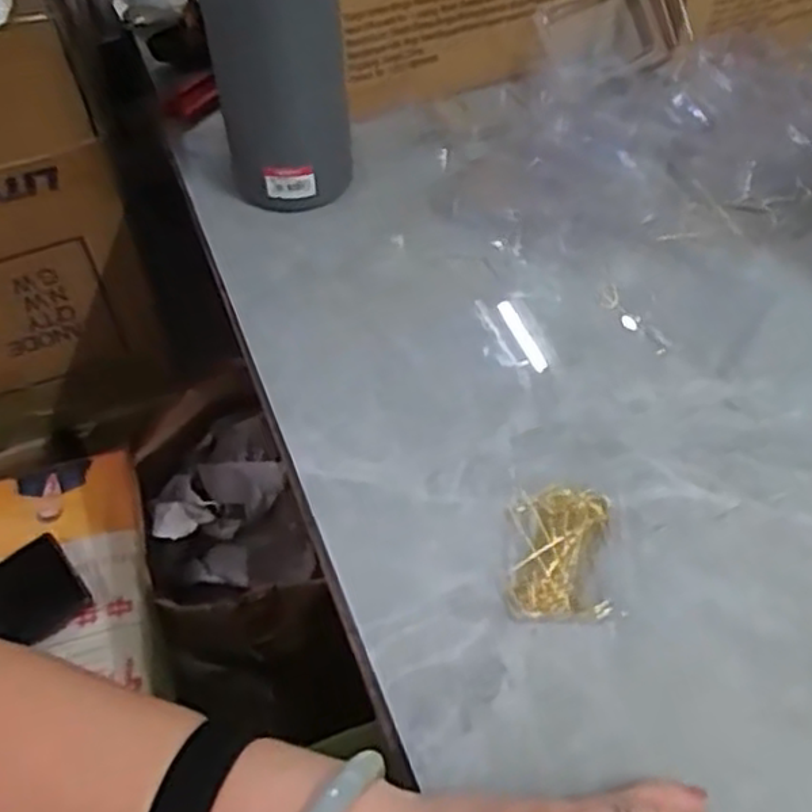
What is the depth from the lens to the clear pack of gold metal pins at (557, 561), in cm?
41.6
